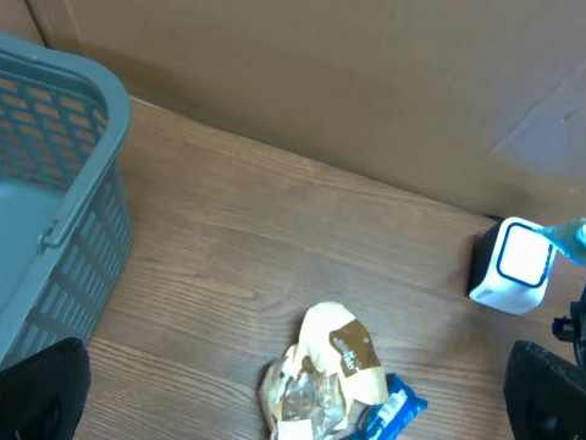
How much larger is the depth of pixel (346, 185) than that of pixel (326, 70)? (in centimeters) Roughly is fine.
14
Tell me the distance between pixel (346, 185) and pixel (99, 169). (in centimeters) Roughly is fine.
44
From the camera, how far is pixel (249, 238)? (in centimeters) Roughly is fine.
61
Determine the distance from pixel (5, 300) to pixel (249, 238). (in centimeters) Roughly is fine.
34
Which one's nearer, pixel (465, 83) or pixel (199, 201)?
pixel (465, 83)
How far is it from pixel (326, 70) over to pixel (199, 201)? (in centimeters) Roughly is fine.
27
